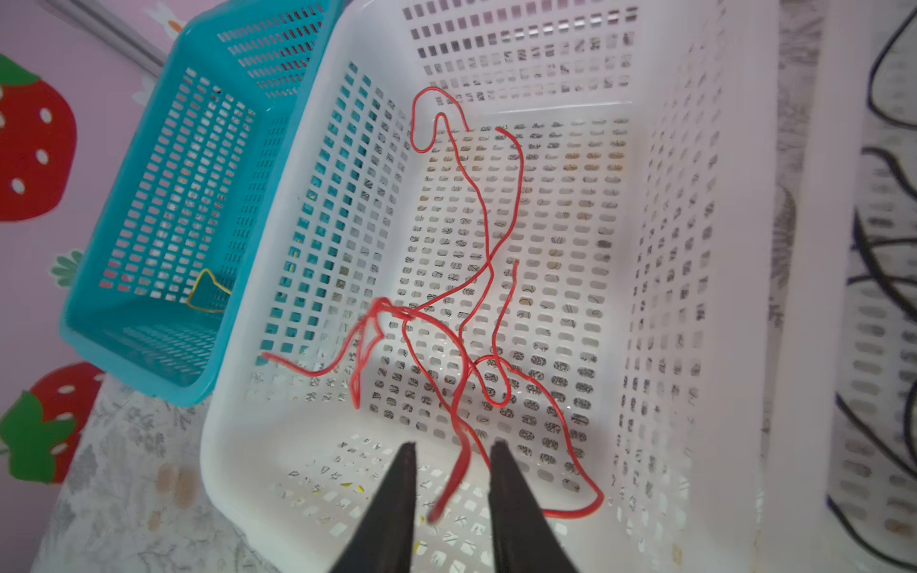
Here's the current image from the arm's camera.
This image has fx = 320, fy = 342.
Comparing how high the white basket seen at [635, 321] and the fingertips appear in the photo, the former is higher.
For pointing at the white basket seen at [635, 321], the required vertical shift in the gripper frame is down.
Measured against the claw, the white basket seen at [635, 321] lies right.
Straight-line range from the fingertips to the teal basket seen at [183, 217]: 0.45 meters.
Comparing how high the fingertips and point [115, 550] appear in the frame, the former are higher.
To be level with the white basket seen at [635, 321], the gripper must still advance 0.10 meters.
